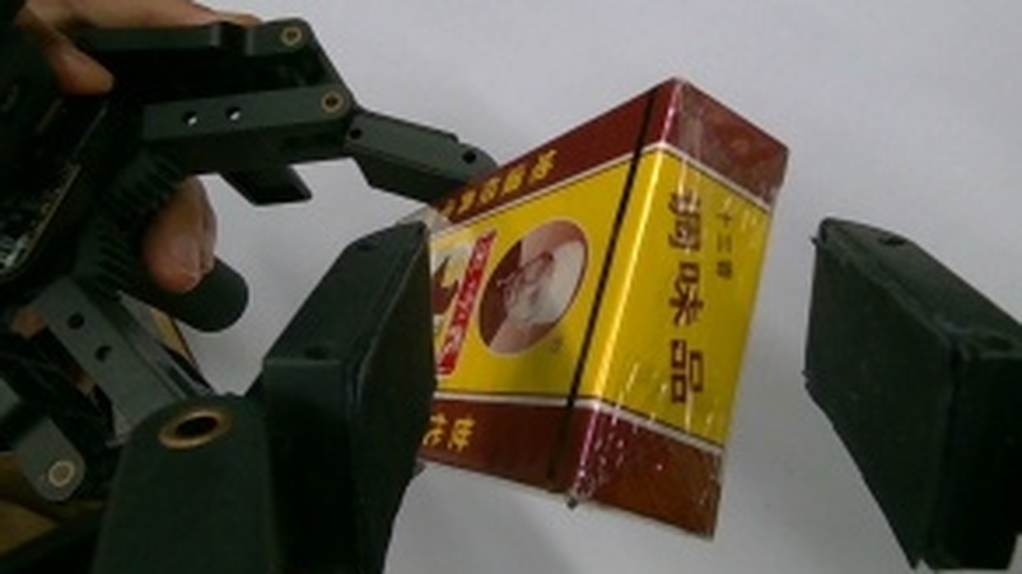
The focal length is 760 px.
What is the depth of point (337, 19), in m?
0.425
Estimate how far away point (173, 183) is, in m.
0.185
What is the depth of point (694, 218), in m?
0.107
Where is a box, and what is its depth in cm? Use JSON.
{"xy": [603, 309], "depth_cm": 10.1}
